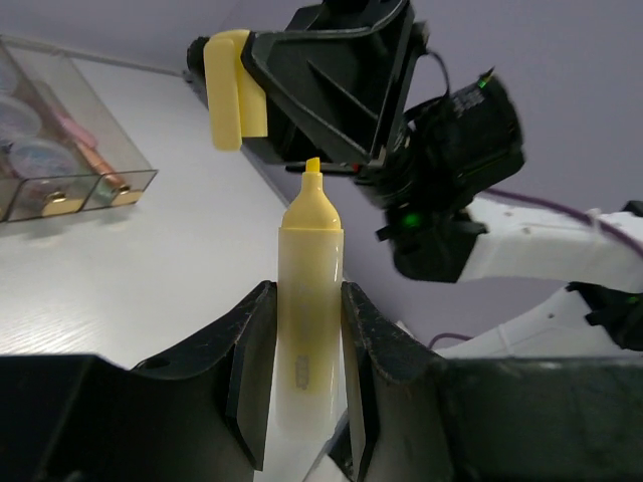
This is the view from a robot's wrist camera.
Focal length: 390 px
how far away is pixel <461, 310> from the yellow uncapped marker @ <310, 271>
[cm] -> Straight line: 70.6 cm.
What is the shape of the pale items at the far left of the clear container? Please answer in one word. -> Round
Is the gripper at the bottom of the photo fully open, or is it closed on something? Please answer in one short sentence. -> The gripper is closed on a yellow marker.
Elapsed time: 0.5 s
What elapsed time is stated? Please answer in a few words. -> 0.5 seconds
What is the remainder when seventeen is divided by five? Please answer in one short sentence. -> The remainder is two.
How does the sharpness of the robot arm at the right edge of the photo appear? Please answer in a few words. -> Blurred and out of focus
